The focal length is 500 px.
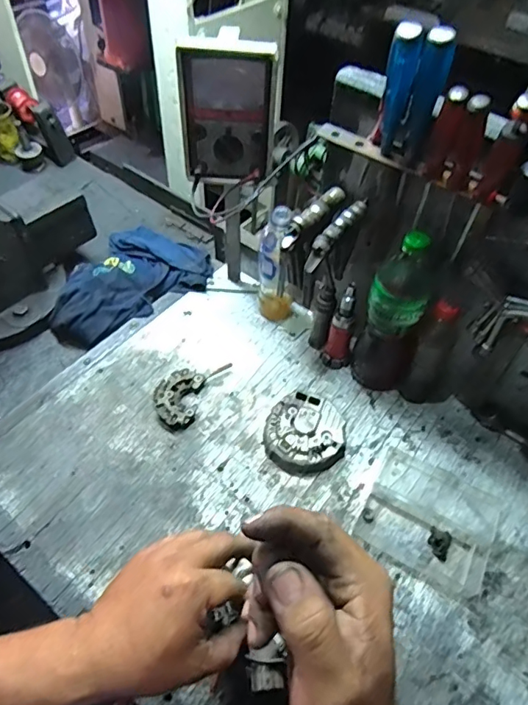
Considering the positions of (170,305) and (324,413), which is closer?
(324,413)

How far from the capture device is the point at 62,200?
0.882 m

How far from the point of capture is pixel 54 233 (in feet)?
2.871

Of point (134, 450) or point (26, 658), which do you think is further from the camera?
point (134, 450)

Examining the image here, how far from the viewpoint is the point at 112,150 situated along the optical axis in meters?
1.578

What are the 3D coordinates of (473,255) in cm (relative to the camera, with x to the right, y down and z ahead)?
(24.5, -11.3, 58.4)

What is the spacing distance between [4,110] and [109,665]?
3.946ft

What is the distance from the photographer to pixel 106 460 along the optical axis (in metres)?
0.704

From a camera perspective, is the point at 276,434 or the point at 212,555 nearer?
the point at 212,555

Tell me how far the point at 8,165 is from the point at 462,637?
1302 mm

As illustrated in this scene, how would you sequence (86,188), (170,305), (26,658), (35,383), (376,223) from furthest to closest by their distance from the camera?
1. (86,188)
2. (170,305)
3. (35,383)
4. (376,223)
5. (26,658)

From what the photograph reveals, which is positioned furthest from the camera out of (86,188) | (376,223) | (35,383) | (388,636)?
(86,188)

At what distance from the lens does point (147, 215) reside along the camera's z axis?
1101mm

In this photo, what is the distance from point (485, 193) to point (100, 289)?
639 mm

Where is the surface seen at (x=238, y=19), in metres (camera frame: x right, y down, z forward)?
(-0.053, -0.691, 1.038)

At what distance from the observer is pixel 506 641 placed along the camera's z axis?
0.574m

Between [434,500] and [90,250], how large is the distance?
2.564 feet

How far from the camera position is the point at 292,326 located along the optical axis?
0.871 meters

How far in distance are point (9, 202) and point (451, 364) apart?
30.46 inches

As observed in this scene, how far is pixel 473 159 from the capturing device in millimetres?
501

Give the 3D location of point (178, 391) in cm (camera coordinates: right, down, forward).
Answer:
(-13.1, 5.9, 76.3)

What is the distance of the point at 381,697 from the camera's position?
24.7 cm

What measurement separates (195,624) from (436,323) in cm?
46.9
